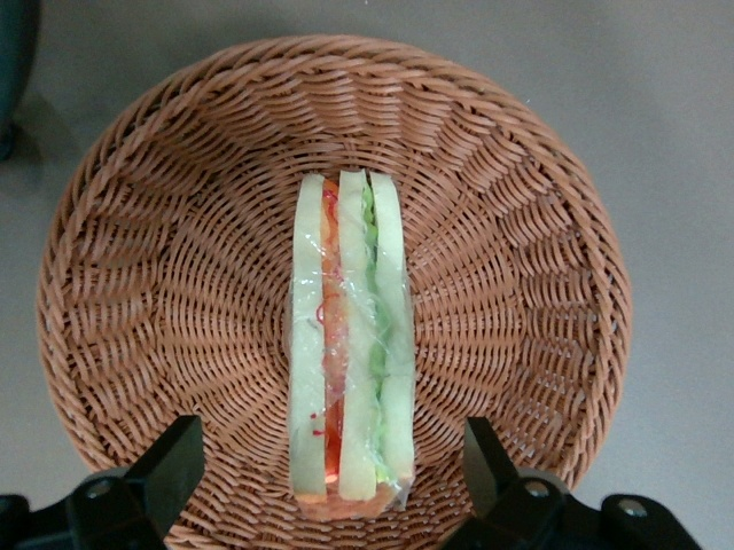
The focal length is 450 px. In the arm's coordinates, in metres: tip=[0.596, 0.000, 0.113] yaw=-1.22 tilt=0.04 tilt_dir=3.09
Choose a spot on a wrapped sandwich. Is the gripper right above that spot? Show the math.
Wrapped sandwich: pixel (350, 344)
Going straight down, the gripper lands at: (337, 423)
Error right in the image ~ 0.005 m
Error up in the image ~ 0.026 m
Image right, in the arm's axes = (cos(yaw), sin(yaw)) = (cos(-1.22), sin(-1.22)) = (0.344, -0.939)
Image up, in the arm's axes = (-sin(yaw), cos(yaw)) = (0.939, 0.344)
Move = error right * image right + error up * image up = 0.005 * (0.344, -0.939) + 0.026 * (0.939, 0.344) = (0.026, 0.004) m
Target = tip + move = (0.596, 0.000) + (0.026, 0.004) = (0.622, 0.004) m
Length of the move = sqrt(0.026**2 + 0.004**2) = 0.026 m
Lined up (within 0.02 m)? 0.026 >= 0.02, so no
